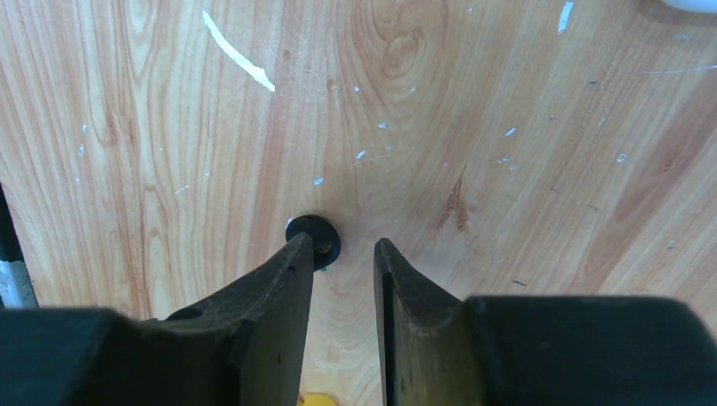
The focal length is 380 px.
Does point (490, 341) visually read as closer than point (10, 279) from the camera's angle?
Yes

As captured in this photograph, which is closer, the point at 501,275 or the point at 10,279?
the point at 501,275

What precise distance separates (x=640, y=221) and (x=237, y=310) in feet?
0.489

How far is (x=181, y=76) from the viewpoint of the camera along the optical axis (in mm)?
140

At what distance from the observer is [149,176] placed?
0.537 feet

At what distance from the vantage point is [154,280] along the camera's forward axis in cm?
19.6

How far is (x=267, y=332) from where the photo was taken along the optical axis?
80mm

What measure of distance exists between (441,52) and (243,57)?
0.069 metres

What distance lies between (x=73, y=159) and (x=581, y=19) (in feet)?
0.663

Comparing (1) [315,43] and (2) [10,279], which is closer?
(1) [315,43]

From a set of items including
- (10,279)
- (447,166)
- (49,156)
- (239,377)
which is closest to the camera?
(239,377)

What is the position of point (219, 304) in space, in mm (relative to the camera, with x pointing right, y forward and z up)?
(-31, 84, -22)

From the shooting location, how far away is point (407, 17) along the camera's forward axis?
121 millimetres

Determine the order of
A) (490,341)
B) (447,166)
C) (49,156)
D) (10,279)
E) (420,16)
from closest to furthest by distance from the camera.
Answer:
(490,341)
(420,16)
(447,166)
(49,156)
(10,279)

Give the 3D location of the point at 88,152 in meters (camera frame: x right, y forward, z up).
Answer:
(-0.116, 0.162, 0.022)

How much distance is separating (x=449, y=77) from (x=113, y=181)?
0.488 feet

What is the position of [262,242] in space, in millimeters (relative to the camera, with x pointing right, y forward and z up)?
(-44, 174, -18)

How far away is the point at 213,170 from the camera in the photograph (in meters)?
0.158

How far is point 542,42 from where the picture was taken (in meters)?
0.119

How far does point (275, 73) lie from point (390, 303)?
9.1 centimetres

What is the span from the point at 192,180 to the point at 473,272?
128mm

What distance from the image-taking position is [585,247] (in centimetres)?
15.4

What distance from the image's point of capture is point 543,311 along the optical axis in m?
0.034
